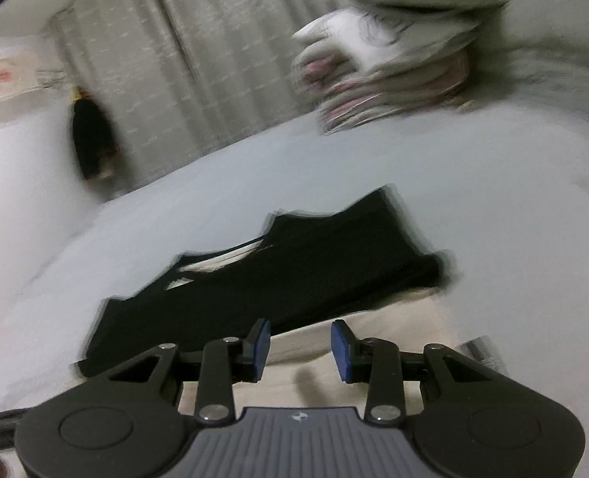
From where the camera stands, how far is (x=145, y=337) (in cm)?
26.9

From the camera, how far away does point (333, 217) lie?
1.037 feet

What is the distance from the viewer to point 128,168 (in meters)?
2.344

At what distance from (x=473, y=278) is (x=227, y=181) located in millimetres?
640

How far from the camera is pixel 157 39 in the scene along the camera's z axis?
1815 mm

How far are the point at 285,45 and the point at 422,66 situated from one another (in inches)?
67.92

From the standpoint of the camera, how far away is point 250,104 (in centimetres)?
216.9

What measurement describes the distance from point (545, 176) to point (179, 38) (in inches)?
100.78

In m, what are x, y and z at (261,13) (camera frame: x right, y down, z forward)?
(-0.267, -1.787, 1.791)

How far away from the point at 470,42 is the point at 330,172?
59.5 centimetres

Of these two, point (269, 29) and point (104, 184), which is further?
point (104, 184)

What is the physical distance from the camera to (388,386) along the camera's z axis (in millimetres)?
65

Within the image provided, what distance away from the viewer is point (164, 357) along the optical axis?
0.079 meters

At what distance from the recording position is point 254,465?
0.039 meters

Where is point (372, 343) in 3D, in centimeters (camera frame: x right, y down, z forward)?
(2.8, 3.7, 9.6)

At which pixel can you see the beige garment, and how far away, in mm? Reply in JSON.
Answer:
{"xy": [375, 312], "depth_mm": 198}

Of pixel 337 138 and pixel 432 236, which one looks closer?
pixel 432 236

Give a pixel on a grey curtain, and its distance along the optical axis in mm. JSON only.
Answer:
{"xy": [219, 65], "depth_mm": 1996}

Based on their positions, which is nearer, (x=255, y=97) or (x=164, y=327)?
(x=164, y=327)

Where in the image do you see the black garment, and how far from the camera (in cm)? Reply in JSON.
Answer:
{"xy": [297, 269], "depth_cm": 26.7}
